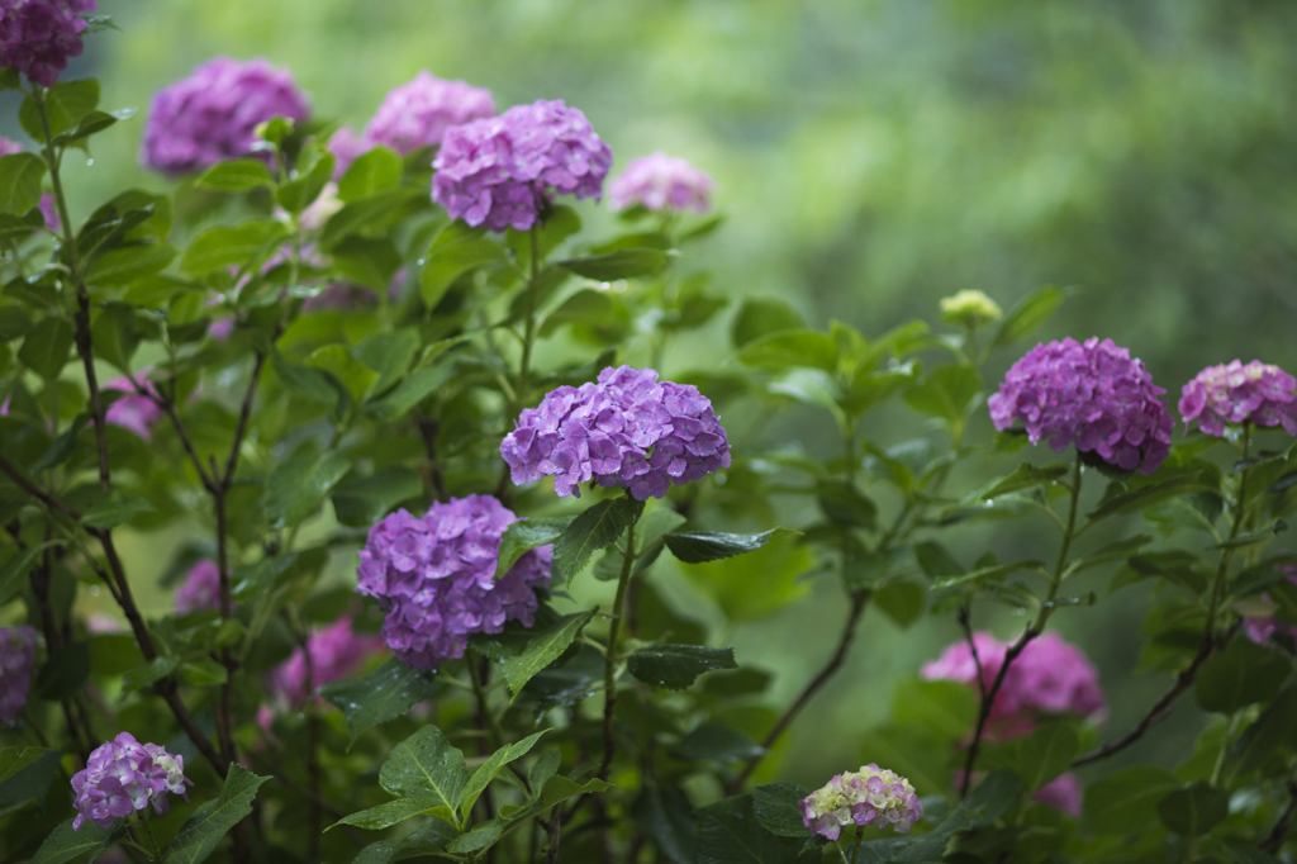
Seen from the camera, the green leaf near (718,544) lies at a depth of 1078 millimeters.
Lengthwise, the hydrangea floret near (618,436) comes in at around 145 millimeters.
The Euclidean distance from the green leaf near (718,544) to the pink hydrangea flower near (1087,402) measures 291 millimeters.
The physical length of the pink hydrangea flower near (1087,402) comes to roughly 128 millimeters.
At full length, the green leaf near (718,544) measures close to 131 millimeters.
